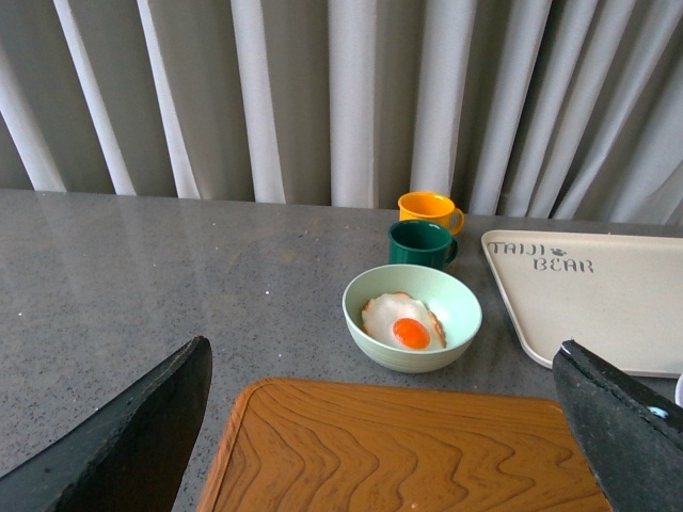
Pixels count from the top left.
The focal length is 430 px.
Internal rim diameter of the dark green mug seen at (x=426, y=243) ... 6.8 cm
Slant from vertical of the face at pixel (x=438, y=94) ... 6°
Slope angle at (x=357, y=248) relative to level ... 0°
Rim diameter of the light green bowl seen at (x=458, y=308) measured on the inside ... 12.8 cm
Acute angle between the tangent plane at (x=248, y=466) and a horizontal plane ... 1°
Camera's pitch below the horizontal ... 32°
